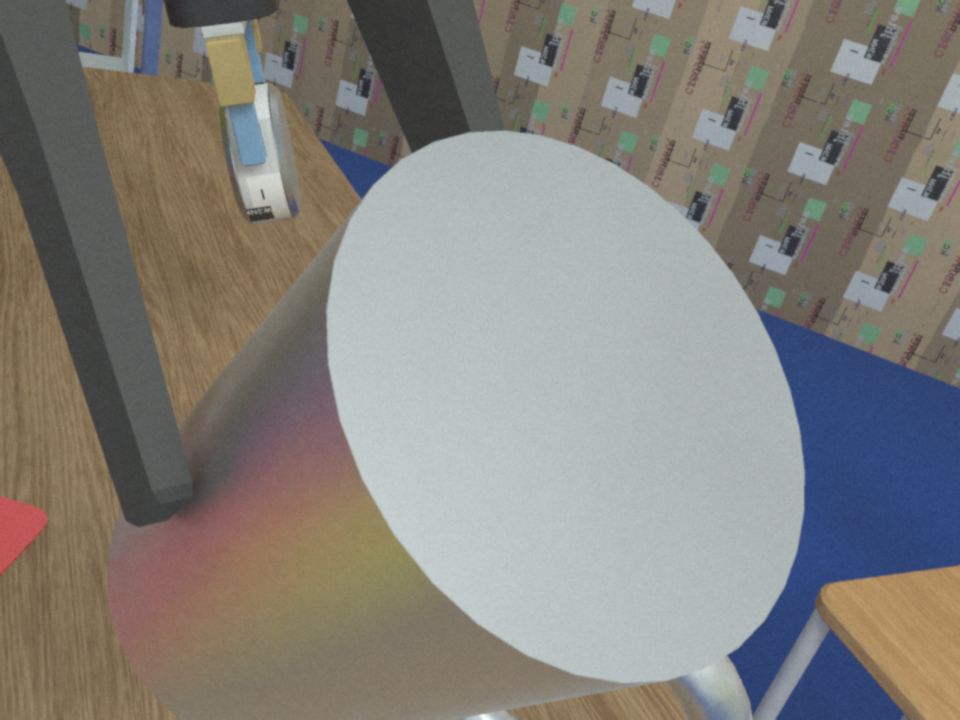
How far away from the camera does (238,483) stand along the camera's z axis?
12.3 cm

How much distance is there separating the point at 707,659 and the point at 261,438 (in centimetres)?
6.0

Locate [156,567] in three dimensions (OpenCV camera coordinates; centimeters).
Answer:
(-5.4, 3.5, 15.6)

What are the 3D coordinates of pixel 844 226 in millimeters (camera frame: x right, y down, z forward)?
(1220, -447, 3132)

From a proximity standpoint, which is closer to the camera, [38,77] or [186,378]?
[38,77]

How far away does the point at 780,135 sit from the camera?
10.169 ft

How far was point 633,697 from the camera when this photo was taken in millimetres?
588

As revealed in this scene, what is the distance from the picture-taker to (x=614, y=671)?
0.103 metres

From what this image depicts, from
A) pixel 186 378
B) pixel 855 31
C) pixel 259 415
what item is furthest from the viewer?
pixel 855 31

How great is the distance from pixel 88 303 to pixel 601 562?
85 millimetres

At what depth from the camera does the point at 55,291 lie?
0.152 metres

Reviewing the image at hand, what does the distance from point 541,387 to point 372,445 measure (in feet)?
0.082

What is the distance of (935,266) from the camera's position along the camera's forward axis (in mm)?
3073

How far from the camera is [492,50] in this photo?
11.006 ft

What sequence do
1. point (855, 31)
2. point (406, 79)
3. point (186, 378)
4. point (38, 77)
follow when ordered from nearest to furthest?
point (38, 77), point (406, 79), point (186, 378), point (855, 31)

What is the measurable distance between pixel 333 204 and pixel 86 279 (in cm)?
103.9

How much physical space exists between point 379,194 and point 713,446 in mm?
55

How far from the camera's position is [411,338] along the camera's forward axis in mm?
107

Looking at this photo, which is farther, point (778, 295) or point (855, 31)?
point (778, 295)

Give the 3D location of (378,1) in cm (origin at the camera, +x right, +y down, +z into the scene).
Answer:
(-2.3, -8.2, 21.4)

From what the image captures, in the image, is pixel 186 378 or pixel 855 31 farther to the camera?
pixel 855 31

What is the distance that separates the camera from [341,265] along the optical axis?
106 millimetres

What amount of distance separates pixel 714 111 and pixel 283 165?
2836 millimetres
